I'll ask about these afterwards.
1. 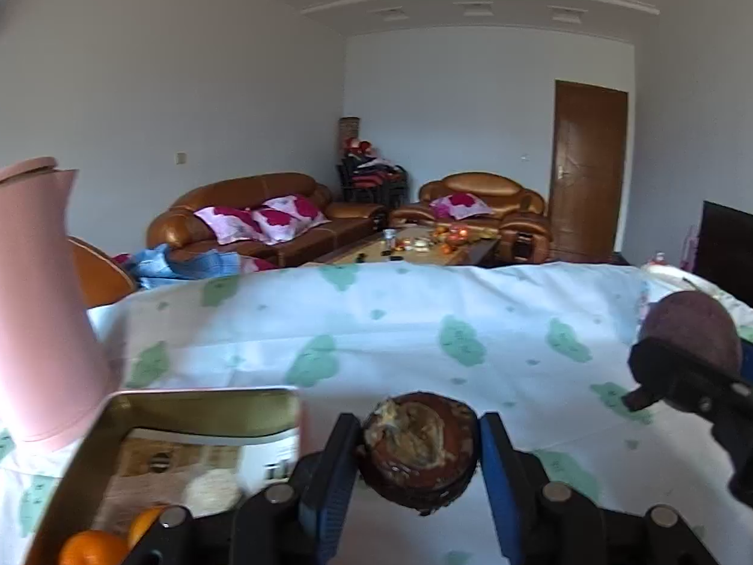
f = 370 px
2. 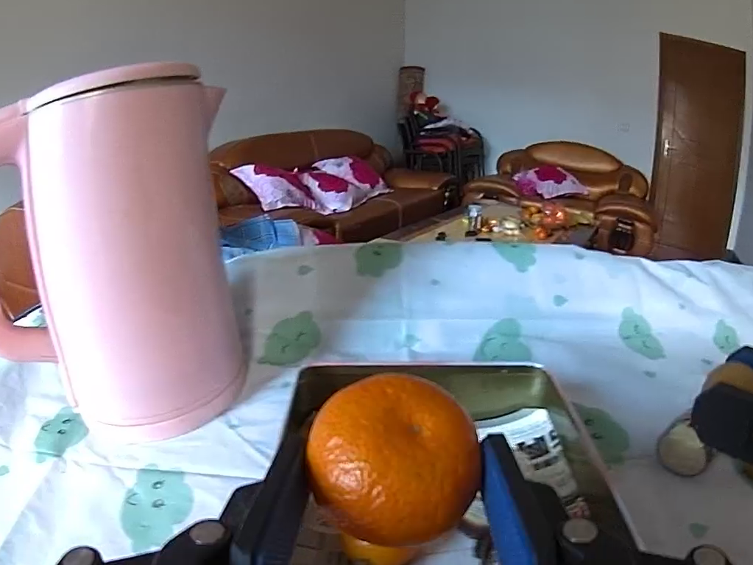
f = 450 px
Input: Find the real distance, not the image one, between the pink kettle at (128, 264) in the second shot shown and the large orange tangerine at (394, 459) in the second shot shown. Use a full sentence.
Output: Between the pink kettle at (128, 264) in the second shot shown and the large orange tangerine at (394, 459) in the second shot shown, the distance is 20.6 cm.
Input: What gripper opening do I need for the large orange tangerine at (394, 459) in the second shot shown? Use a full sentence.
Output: Edge to edge, the large orange tangerine at (394, 459) in the second shot shown spans 4.3 cm.
